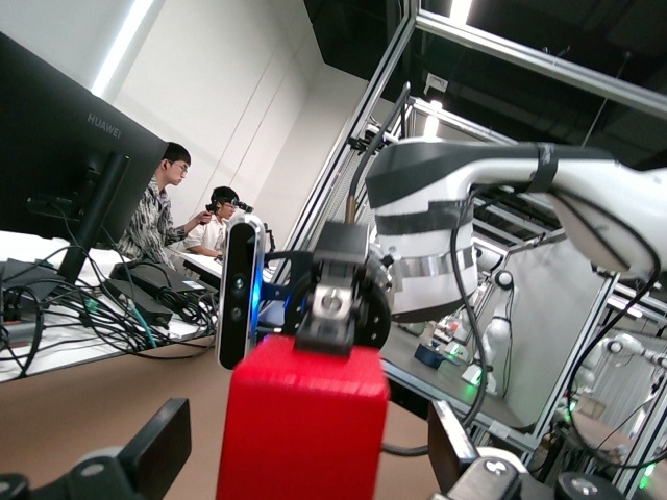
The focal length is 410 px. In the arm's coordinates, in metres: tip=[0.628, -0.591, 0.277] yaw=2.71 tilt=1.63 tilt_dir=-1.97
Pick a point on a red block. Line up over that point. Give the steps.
Red block: at (302, 427)
Spot straight below the gripper: (311, 407)
Gap right in the picture: about -0.005 m
Gap up in the picture: about -0.043 m
Picture right, in the arm's axes = (cos(yaw), sin(yaw)) = (cos(2.71), sin(2.71)) = (-0.908, 0.418)
Picture up, in the arm's axes = (-sin(yaw), cos(yaw)) = (-0.418, -0.908)
Move = gap right * picture right + gap up * picture up = -0.005 * (-0.908, 0.418) + (-0.043) * (-0.418, -0.908) = (0.023, 0.037) m
Target = tip + move = (0.628, -0.591) + (0.023, 0.037) = (0.651, -0.554) m
Length of the move = sqrt(0.023^2 + 0.037^2) = 0.044 m
Already lined up (within 0.02 m)? 0.044 >= 0.02, so no
